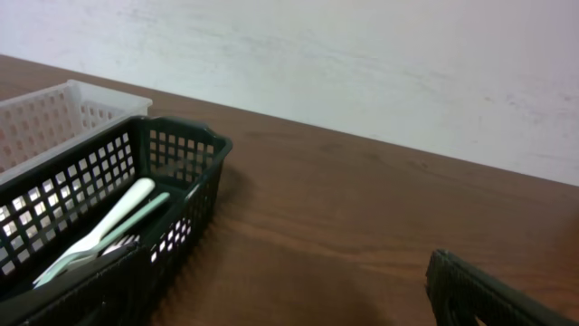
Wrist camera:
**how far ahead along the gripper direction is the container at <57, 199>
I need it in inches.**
Around 5.7 inches

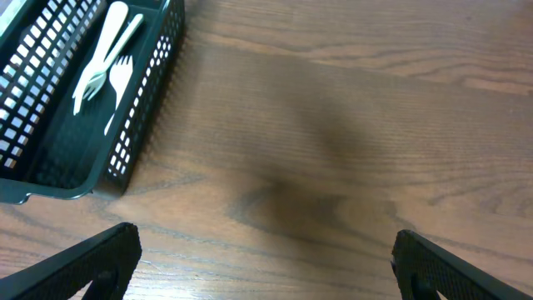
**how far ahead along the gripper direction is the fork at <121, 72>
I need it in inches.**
Around 10.1 inches

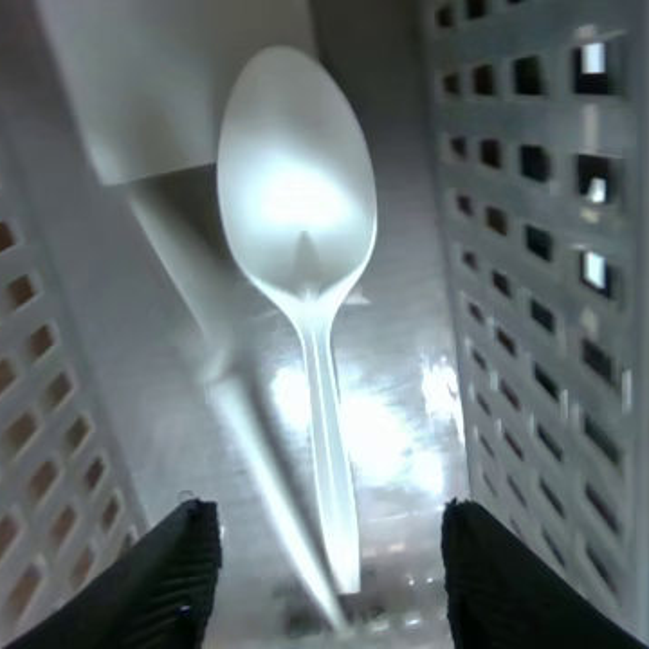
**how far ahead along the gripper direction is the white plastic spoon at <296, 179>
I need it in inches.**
Around 3.2 inches

